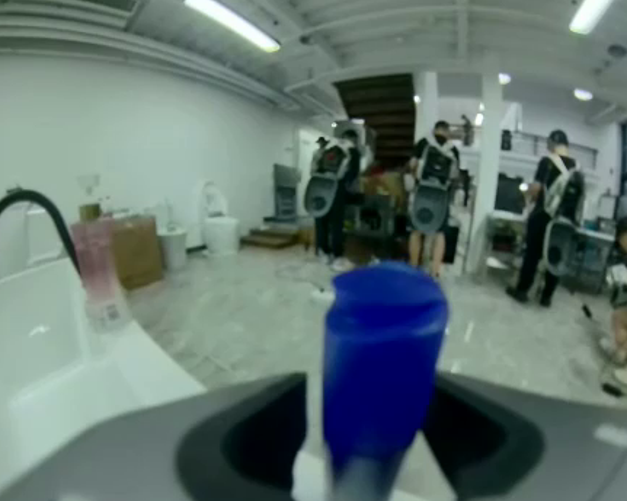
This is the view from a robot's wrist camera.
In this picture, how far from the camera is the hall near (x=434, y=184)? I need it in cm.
It's roughly 170 centimeters from the lens.
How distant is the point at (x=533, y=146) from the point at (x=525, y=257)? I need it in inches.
Roughly 318 inches in a straight line.
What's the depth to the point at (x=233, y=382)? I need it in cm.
The camera is 89 centimeters from the point at (x=233, y=382).
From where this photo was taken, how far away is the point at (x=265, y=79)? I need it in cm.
Roughly 324 centimeters from the viewpoint.
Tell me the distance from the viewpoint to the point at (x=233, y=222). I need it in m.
It's 2.97 meters away.
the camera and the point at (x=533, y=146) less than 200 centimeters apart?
No
